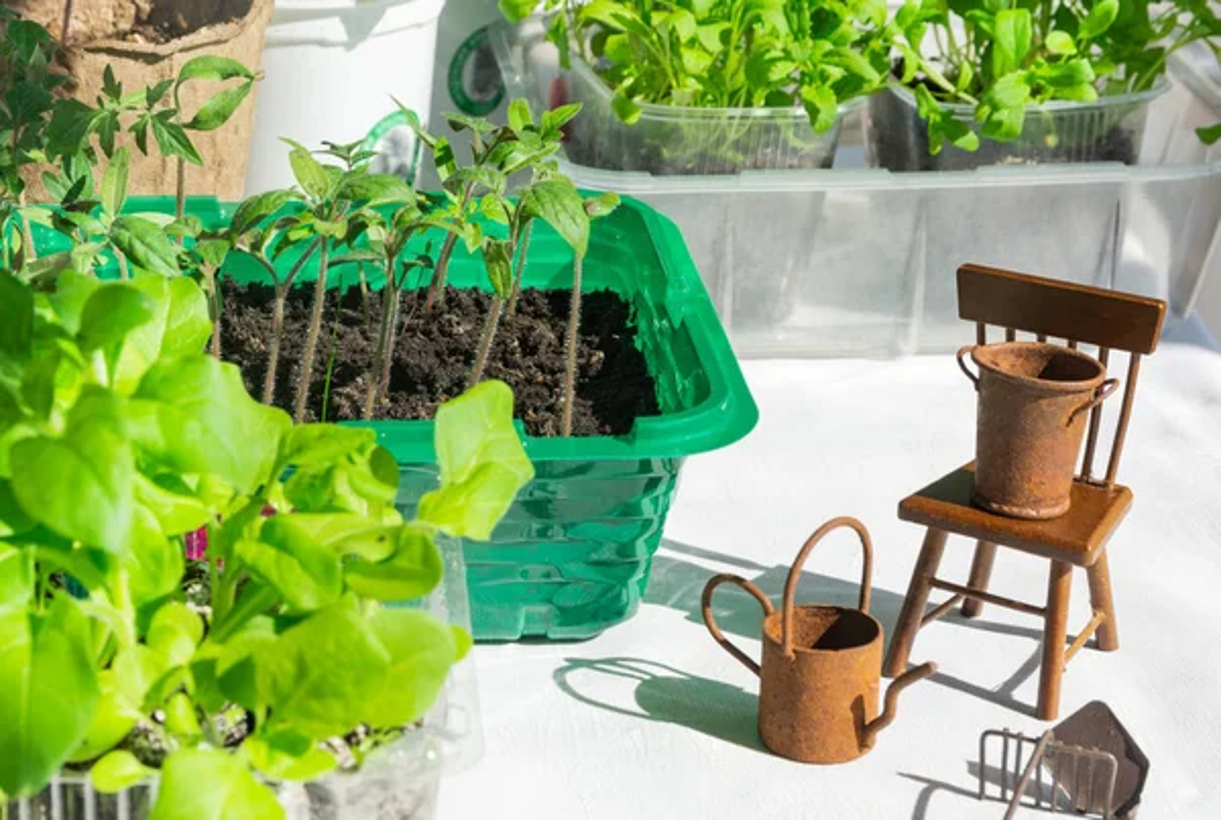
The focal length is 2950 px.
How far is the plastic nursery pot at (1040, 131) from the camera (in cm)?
84.5
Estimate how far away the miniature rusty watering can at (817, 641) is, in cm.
64.5
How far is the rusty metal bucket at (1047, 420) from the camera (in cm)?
66.3
